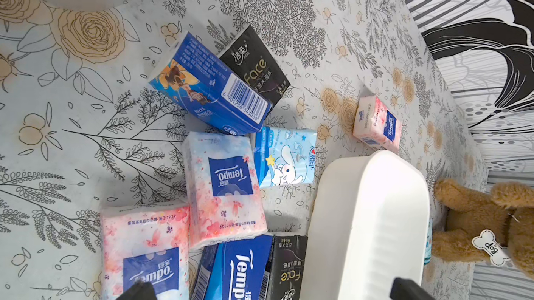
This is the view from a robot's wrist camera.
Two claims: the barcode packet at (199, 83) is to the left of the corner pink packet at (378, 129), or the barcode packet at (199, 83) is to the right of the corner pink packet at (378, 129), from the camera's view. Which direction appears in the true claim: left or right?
left
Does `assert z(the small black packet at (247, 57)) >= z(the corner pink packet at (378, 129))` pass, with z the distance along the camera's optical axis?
no
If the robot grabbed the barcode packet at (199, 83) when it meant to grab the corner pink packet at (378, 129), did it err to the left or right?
left
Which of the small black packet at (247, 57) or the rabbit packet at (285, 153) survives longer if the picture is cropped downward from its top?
the rabbit packet
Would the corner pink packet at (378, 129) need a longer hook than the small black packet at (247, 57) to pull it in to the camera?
yes
